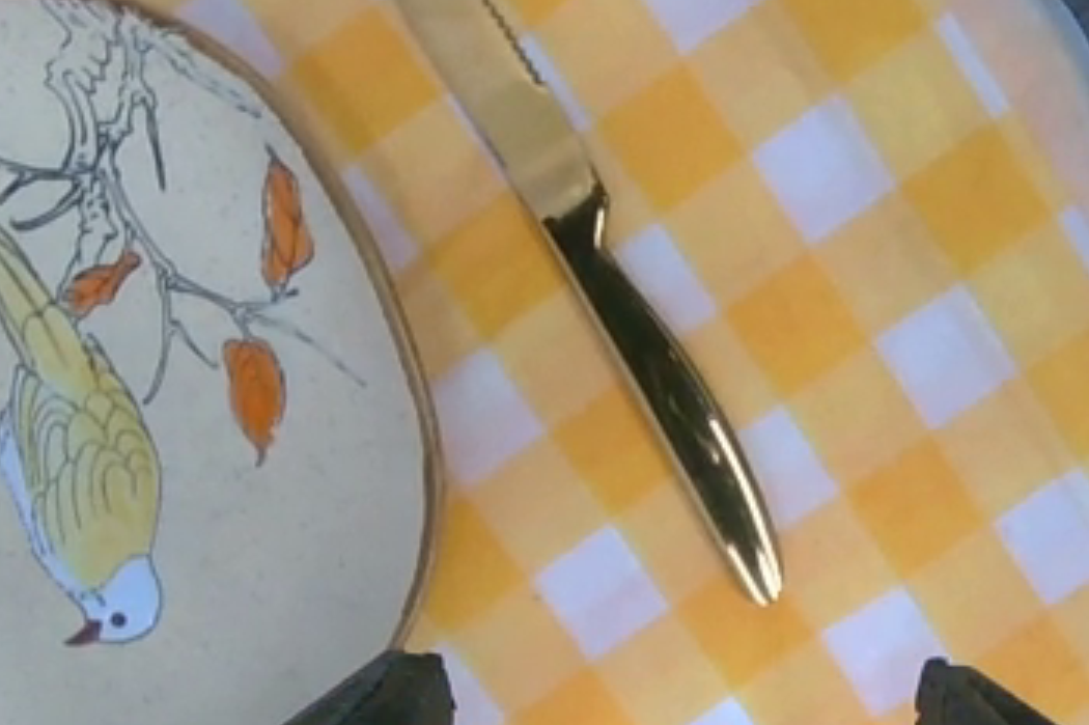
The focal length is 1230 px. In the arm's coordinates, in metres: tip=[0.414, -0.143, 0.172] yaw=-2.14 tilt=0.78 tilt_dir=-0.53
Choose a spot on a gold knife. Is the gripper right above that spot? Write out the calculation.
Gold knife: pixel (443, 1)
Spot straight below the gripper: (704, 551)
Offset right in the image ≈ -0.060 m
Offset up in the image ≈ 0.128 m
Image right, in the arm's axes = (cos(yaw), sin(yaw)) = (cos(-2.14), sin(-2.14)) = (-0.539, -0.842)
Image up, in the arm's axes = (-sin(yaw), cos(yaw)) = (0.842, -0.539)
Move = offset right * image right + offset up * image up = -0.060 * (-0.539, -0.842) + 0.128 * (0.842, -0.539) = (0.140, -0.018) m
Target = tip + move = (0.414, -0.143) + (0.140, -0.018) = (0.554, -0.161) m
Distance to move = sqrt(0.140^2 + (-0.018)^2) = 0.141 m
Lined up (within 0.02 m)? 0.141 >= 0.02, so no
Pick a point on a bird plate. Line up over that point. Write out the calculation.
Bird plate: pixel (76, 480)
Spot straight below the gripper: (704, 551)
Offset right in the image ≈ -0.150 m
Offset up in the image ≈ 0.017 m
Image right, in the arm's axes = (cos(yaw), sin(yaw)) = (cos(-2.14), sin(-2.14)) = (-0.539, -0.842)
Image up, in the arm's axes = (-sin(yaw), cos(yaw)) = (0.842, -0.539)
Move = offset right * image right + offset up * image up = -0.150 * (-0.539, -0.842) + 0.017 * (0.842, -0.539) = (0.095, 0.117) m
Target = tip + move = (0.414, -0.143) + (0.095, 0.117) = (0.509, -0.026) m
Distance to move = sqrt(0.095^2 + 0.117^2) = 0.151 m
Lined up already (within 0.02 m)? 0.151 >= 0.02, so no
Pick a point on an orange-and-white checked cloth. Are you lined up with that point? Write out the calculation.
Orange-and-white checked cloth: pixel (885, 216)
Spot straight below the gripper: (704, 551)
Offset right in the image ≈ 0.042 m
Offset up in the image ≈ 0.079 m
Image right, in the arm's axes = (cos(yaw), sin(yaw)) = (cos(-2.14), sin(-2.14)) = (-0.539, -0.842)
Image up, in the arm's axes = (-sin(yaw), cos(yaw)) = (0.842, -0.539)
Move = offset right * image right + offset up * image up = 0.042 * (-0.539, -0.842) + 0.079 * (0.842, -0.539) = (0.044, -0.078) m
Target = tip + move = (0.414, -0.143) + (0.044, -0.078) = (0.458, -0.221) m
Distance to move = sqrt(0.044^2 + (-0.078)^2) = 0.090 m
Lined up (within 0.02 m)? 0.090 >= 0.02, so no
